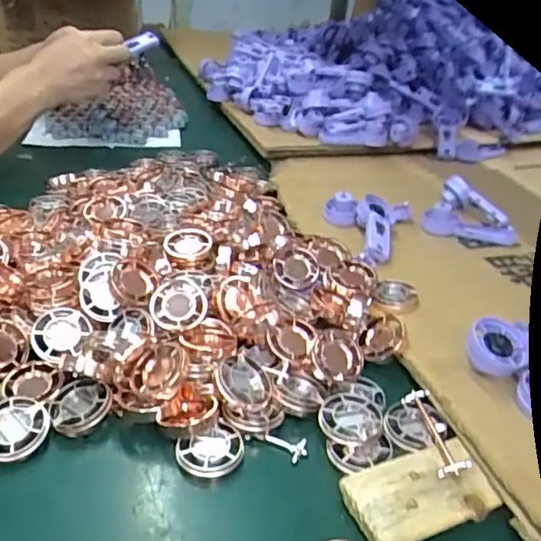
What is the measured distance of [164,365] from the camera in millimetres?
369

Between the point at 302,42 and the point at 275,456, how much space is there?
89.9 cm

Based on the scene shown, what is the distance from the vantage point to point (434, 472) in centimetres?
32.7

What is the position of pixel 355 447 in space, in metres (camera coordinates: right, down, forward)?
(0.050, 0.105, 0.341)

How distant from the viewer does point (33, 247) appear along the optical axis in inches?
19.08

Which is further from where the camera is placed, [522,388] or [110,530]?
[522,388]

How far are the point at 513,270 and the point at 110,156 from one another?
55.8 centimetres

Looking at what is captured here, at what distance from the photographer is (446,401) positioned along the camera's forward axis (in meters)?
0.366

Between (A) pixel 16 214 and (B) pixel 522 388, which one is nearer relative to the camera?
(B) pixel 522 388

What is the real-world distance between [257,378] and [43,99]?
0.490 meters

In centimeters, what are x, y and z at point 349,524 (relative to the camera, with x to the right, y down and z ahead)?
(4.3, 13.7, 30.8)

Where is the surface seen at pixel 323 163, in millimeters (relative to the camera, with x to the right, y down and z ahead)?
(71, -142, 757)

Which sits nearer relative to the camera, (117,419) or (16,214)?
(117,419)

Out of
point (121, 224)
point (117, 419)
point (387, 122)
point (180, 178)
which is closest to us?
point (117, 419)

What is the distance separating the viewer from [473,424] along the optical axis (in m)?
0.346

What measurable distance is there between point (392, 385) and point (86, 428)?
0.207m

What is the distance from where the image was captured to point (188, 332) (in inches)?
15.87

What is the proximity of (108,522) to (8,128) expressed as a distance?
492mm

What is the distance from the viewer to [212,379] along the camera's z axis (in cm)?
36.4

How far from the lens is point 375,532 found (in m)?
0.294

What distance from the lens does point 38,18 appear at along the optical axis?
1087 millimetres

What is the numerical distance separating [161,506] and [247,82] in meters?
0.675

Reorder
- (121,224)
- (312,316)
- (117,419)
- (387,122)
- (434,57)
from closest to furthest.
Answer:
(117,419), (312,316), (121,224), (387,122), (434,57)
